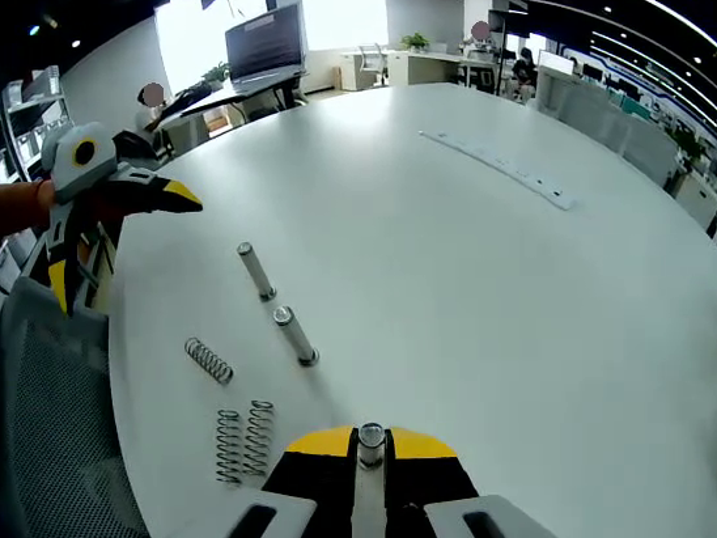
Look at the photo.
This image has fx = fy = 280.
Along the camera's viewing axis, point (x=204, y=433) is 156 mm out.
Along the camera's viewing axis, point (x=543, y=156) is 422 mm out.
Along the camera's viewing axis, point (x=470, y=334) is 197 mm out.
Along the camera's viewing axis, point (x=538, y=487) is 110 mm out.
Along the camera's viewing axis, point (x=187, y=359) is 200 mm out.
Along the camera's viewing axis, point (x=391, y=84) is 3269 mm out.
